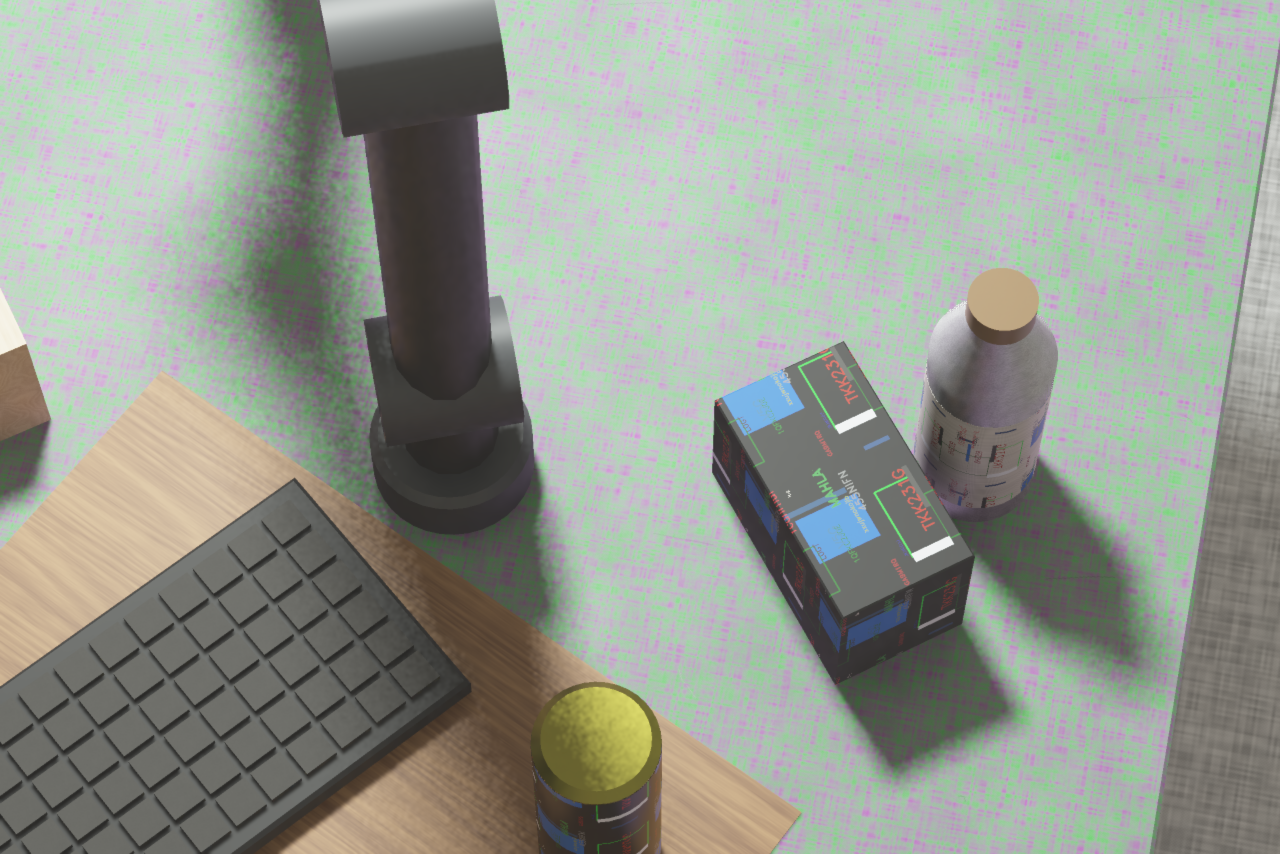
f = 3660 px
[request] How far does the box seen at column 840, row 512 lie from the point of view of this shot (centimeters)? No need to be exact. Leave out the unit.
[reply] 158
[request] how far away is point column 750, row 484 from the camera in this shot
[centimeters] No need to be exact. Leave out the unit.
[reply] 161
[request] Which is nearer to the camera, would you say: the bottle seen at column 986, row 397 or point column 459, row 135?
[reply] point column 459, row 135
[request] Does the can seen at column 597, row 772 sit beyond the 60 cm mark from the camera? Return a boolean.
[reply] true
